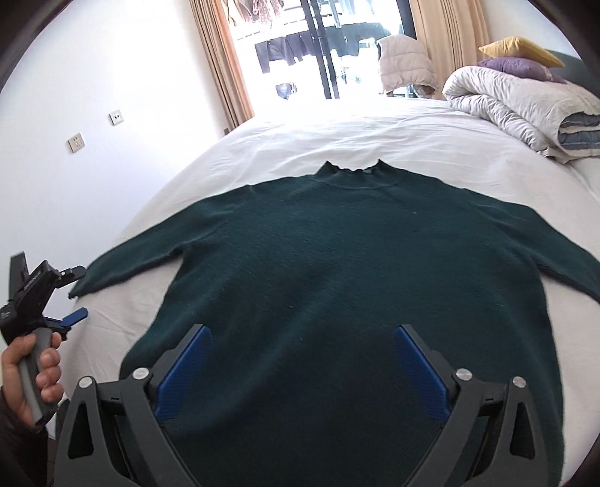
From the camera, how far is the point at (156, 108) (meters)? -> 1.148 m
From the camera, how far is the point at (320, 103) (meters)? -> 1.080 m
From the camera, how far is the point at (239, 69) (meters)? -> 1.641 m
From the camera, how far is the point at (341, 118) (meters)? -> 0.703 m
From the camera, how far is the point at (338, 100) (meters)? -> 1.102 m
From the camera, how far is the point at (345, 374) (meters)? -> 0.148 m
